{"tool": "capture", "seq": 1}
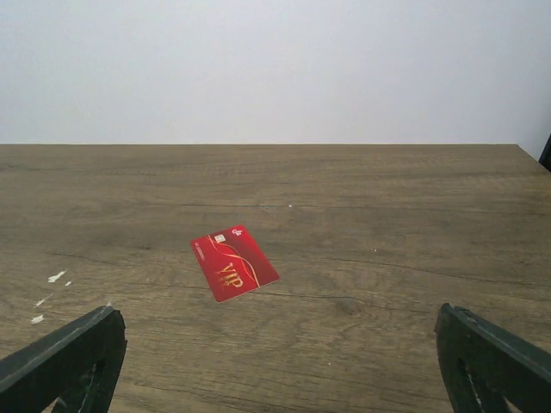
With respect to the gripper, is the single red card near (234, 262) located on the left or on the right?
Should be left.
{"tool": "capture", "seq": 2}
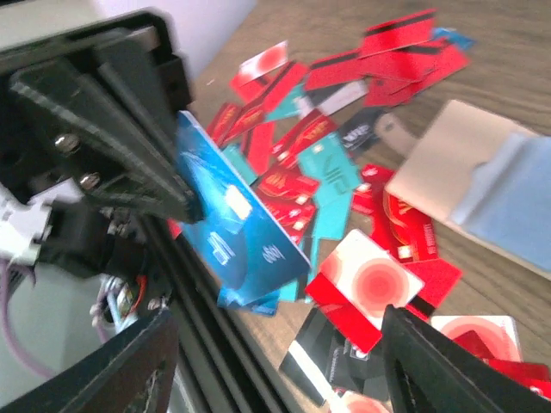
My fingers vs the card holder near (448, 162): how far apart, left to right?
14.8 cm to the right, approximately.
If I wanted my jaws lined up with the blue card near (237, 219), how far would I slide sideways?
For the blue card near (237, 219): 1.3 cm to the left.
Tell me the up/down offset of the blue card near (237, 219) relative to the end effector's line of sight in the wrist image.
About 2.5 cm up.
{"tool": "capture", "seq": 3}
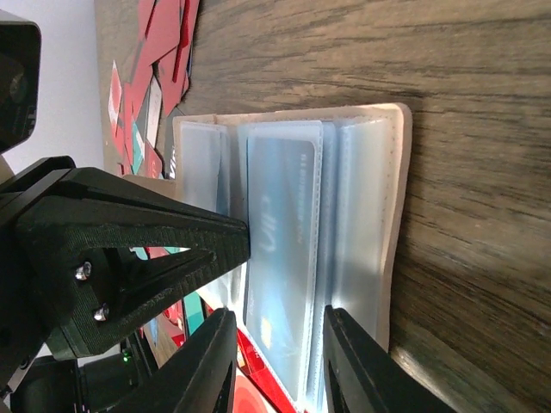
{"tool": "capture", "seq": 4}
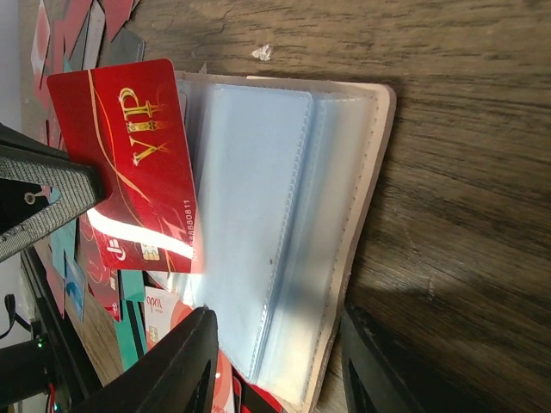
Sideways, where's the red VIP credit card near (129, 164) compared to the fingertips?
Close to 6.1 cm to the left.
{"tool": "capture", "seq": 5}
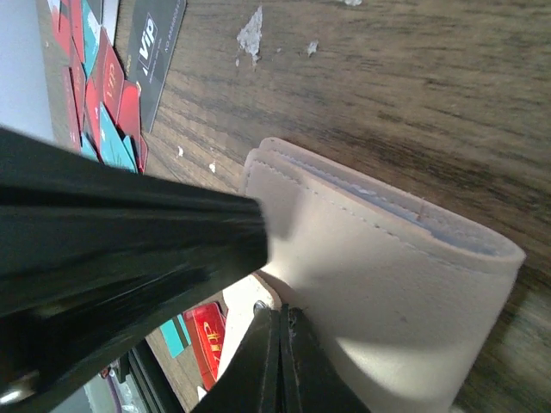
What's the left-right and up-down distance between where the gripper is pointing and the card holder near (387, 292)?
Translate 2.5 cm to the right and 2.1 cm up.
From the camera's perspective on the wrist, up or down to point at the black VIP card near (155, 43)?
The answer is up.
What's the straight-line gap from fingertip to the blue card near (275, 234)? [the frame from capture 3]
It measures 3.5 cm.
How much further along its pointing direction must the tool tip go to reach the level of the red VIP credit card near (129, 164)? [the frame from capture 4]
The red VIP credit card near (129, 164): 5.8 cm.
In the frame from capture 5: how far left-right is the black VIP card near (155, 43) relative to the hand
Best guess: 6.6 cm to the left.
